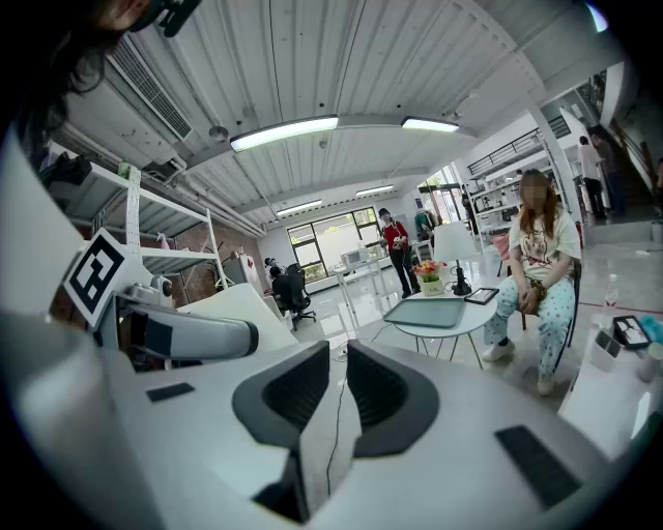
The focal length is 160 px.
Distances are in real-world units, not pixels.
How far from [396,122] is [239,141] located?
82.54 inches

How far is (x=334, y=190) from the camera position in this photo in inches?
149.66

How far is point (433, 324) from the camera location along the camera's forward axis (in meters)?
0.51

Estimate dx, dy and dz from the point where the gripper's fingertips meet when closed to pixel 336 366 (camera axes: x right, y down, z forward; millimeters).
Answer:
(13, 967, 1271)

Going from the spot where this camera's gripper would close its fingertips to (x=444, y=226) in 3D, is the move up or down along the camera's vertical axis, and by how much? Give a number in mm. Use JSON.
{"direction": "up", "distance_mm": 225}

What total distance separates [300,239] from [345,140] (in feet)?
9.44

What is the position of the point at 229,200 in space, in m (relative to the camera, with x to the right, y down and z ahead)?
(-2.252, -1.345, 2.818)

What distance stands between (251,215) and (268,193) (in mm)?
914

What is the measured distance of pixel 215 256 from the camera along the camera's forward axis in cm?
142.2

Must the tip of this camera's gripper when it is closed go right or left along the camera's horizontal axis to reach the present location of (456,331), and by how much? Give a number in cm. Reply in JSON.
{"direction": "right", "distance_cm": 41.2}

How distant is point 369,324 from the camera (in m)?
2.07

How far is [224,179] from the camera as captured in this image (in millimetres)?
2139

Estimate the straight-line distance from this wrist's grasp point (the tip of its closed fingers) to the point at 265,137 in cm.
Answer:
199.5

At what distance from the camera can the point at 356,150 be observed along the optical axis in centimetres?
255.6

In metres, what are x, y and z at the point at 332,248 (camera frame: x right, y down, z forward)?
(-0.104, -0.428, 4.550)

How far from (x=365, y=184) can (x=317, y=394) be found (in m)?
4.50

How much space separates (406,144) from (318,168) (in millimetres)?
1863

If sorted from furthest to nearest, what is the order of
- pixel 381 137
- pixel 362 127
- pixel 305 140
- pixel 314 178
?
pixel 314 178 → pixel 381 137 → pixel 305 140 → pixel 362 127

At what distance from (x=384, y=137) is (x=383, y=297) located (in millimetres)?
2967

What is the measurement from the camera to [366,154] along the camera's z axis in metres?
2.75

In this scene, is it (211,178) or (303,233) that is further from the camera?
(303,233)

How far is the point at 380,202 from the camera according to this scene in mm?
4547

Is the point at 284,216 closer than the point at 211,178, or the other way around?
the point at 211,178

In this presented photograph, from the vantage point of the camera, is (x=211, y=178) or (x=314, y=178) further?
(x=314, y=178)

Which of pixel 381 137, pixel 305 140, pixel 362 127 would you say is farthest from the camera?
pixel 381 137

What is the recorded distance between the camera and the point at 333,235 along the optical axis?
4.53 m

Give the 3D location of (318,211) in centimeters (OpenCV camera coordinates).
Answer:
(-49.9, -152.3, 444.0)
